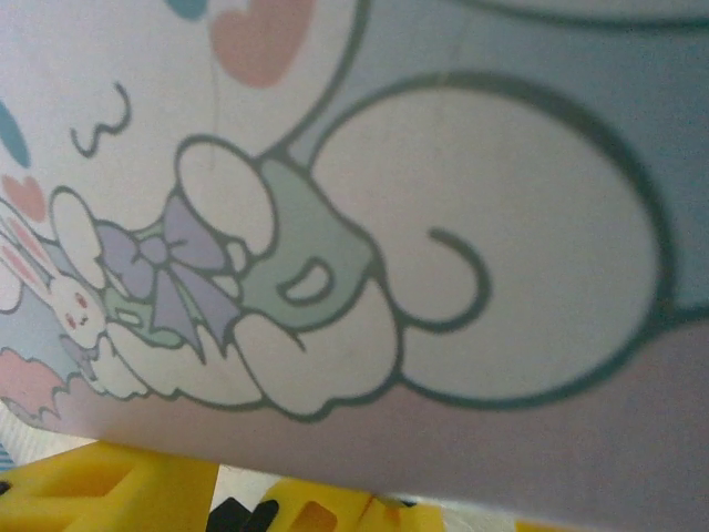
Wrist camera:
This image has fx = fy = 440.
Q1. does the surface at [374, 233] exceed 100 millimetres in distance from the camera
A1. no

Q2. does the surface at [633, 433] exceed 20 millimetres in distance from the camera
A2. yes

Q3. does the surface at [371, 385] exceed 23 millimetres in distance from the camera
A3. yes

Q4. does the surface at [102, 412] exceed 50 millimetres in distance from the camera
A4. yes

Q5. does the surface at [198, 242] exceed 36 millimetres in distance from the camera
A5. yes

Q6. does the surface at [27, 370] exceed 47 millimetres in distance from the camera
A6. yes

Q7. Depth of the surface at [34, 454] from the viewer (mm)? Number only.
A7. 433

